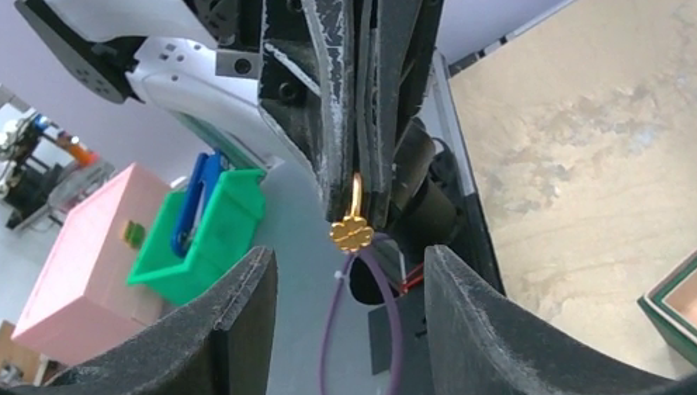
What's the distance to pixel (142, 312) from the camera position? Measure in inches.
30.7 inches

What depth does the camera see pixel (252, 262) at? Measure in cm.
12.8 centimeters

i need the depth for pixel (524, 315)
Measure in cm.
9.8 centimeters

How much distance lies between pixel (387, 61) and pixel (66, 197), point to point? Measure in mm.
1574 millimeters

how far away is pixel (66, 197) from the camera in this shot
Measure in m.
1.559 meters

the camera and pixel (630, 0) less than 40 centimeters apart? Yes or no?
no

